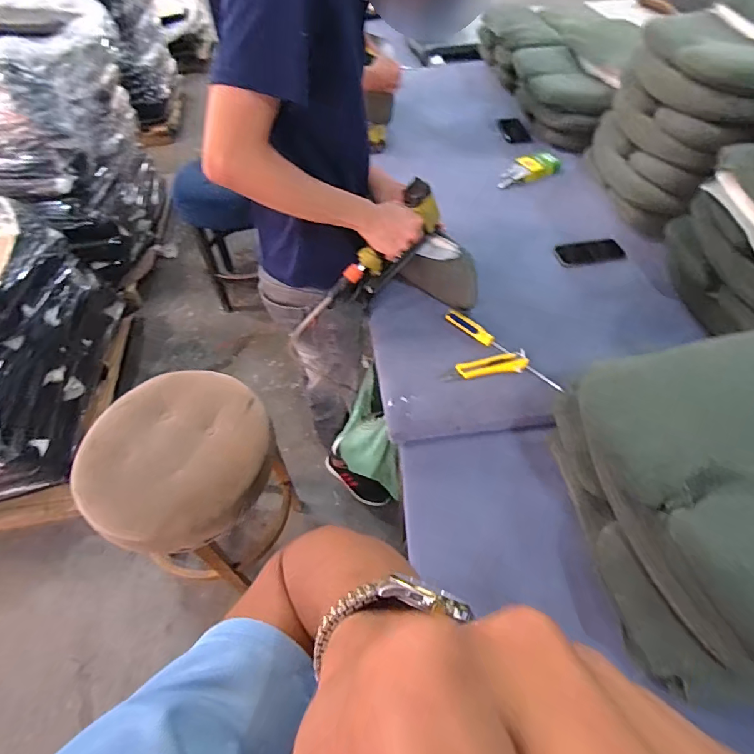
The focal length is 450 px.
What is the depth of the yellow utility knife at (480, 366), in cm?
90.9
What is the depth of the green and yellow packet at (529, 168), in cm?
135.3
